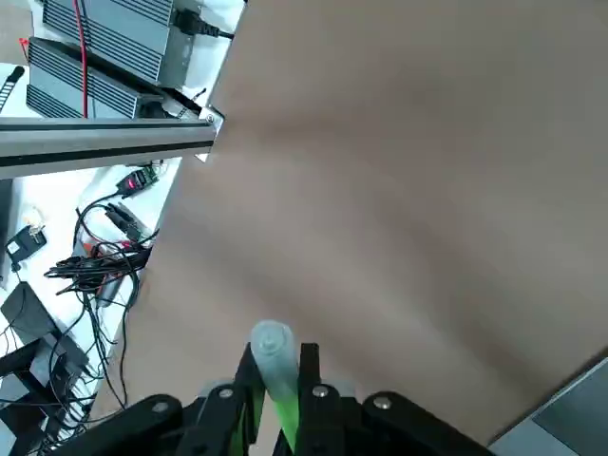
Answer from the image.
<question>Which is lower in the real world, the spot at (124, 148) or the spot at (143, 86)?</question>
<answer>It's the spot at (143, 86).</answer>
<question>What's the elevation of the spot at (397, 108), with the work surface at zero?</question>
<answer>It's 0.0 cm up.</answer>
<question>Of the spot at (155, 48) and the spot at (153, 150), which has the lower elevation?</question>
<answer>It's the spot at (155, 48).</answer>
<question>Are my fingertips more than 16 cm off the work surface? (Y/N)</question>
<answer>Y.</answer>
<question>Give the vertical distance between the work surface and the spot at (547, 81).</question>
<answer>Its height is 0.0 cm.</answer>
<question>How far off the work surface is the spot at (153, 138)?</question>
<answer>Its height is 13.4 cm.</answer>
